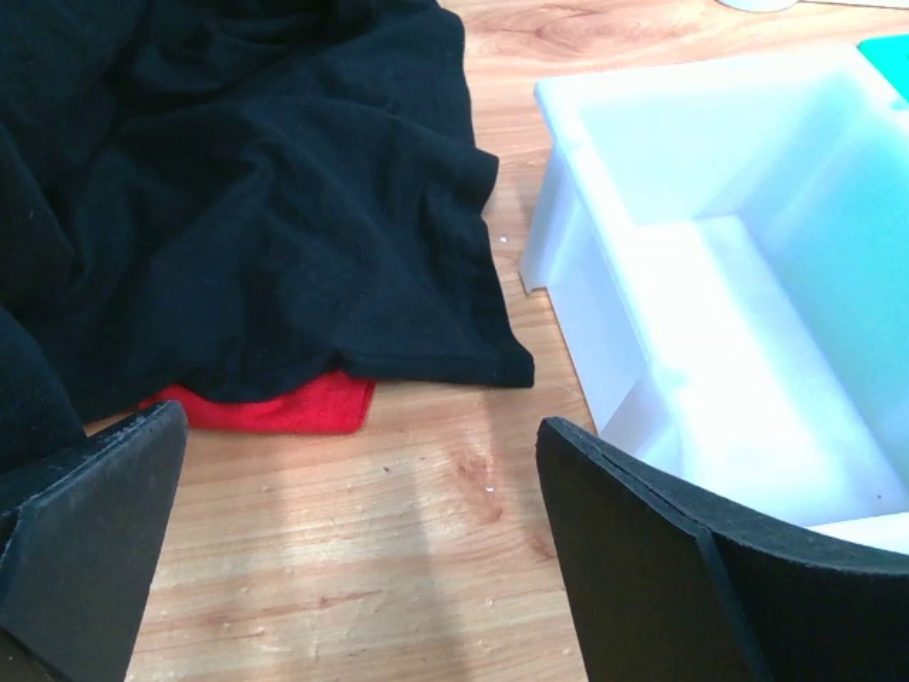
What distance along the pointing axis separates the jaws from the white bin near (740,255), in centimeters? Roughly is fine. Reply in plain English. Measured along the approach axis, the fingertips are short of the white bin near (740,255) by 13 cm.
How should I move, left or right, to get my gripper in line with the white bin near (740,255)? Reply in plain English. The side of the gripper that the white bin near (740,255) is on is the right.
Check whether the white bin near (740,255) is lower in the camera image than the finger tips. No.
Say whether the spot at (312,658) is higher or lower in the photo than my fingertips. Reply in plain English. In the photo, the spot at (312,658) appears lower than the fingertips.
